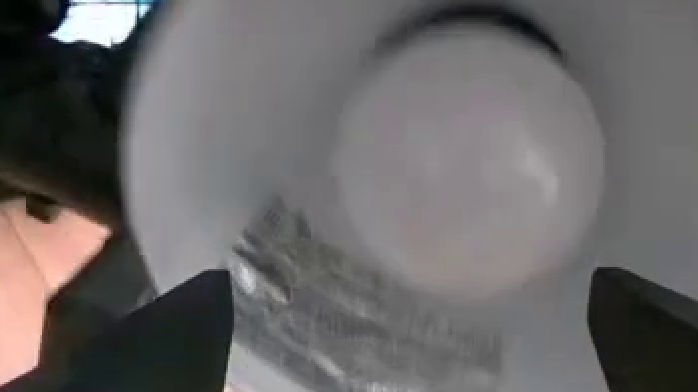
[request] State the lateral offset of the white frosted lightbulb at 472,153 with respect to the gripper tips. Answer in a sentence.
[reply] The side offset from the fingertips to the white frosted lightbulb at 472,153 works out to 2 cm right.
[request] Report the depth value at the white frosted lightbulb at 472,153. Answer in a sentence.
[reply] The range from the camera to the white frosted lightbulb at 472,153 is 16 cm.
